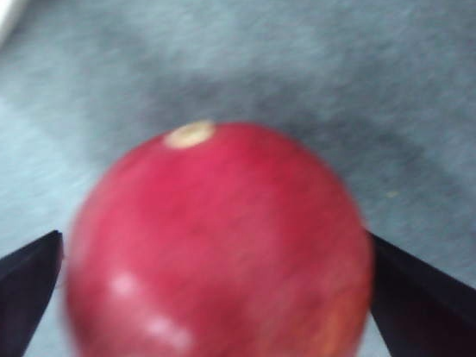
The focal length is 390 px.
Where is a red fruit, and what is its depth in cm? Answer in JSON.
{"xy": [220, 244], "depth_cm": 7.2}
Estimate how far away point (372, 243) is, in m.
0.100
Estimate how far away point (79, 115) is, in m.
0.143
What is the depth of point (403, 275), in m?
0.087
